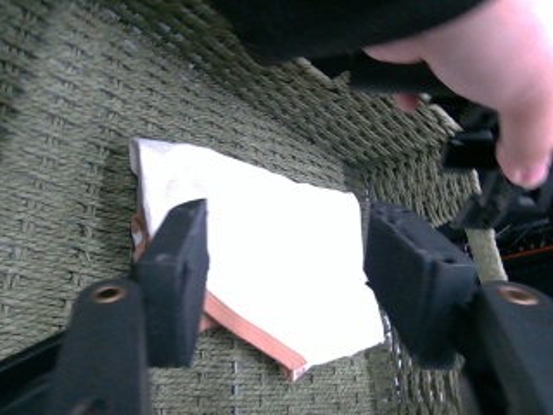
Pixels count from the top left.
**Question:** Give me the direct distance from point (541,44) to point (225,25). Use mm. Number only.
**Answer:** 189

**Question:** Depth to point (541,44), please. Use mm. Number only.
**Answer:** 133

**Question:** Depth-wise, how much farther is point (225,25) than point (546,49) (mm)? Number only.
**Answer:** 121

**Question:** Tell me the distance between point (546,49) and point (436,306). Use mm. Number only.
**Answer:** 114

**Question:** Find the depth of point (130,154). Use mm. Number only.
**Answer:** 225

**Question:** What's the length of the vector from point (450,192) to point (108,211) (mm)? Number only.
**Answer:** 300

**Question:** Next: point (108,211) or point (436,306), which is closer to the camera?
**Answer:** point (436,306)

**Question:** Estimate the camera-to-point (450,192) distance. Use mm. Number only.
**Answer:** 360

